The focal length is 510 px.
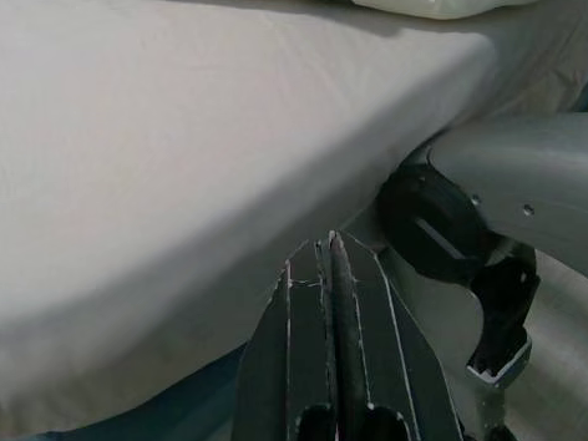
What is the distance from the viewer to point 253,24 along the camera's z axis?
274 millimetres

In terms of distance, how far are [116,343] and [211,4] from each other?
0.627ft

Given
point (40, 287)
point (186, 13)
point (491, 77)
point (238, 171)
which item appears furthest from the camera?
point (491, 77)

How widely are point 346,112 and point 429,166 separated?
9.0cm

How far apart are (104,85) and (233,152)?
74mm

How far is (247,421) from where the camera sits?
0.069 m

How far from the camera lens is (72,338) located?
7.52 inches

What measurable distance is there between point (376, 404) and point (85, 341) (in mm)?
156

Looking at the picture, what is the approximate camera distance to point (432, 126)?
0.310m

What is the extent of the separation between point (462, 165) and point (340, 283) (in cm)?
23.9

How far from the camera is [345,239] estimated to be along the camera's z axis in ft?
0.319

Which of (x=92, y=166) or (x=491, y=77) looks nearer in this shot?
(x=92, y=166)

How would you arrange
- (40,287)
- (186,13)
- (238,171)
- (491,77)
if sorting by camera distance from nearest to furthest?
(40,287) < (238,171) < (186,13) < (491,77)

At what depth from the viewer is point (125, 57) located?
0.817 ft

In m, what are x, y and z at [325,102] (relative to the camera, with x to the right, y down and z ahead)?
(0.016, -0.060, 0.255)

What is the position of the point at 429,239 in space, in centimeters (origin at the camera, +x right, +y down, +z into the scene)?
(8.5, 1.2, 32.7)

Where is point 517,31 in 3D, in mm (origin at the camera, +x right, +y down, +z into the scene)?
(138, -117, 314)

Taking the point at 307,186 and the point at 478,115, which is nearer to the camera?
the point at 307,186

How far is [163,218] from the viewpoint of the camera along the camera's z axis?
21.0 centimetres

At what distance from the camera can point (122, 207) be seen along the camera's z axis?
0.208 metres

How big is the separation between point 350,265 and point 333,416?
0.026 metres

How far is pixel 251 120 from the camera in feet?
0.796

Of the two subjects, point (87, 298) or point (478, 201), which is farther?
point (478, 201)
